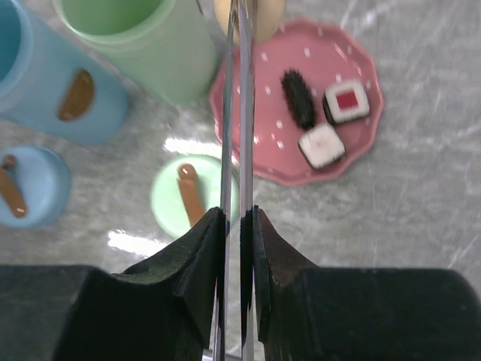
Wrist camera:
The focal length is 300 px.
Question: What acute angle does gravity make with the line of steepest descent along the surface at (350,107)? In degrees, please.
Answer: 87

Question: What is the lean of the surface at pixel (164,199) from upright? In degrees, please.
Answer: 85

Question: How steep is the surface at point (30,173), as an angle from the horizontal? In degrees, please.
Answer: 5

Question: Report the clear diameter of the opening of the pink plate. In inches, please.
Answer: 7

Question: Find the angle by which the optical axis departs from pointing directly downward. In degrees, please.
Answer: 9

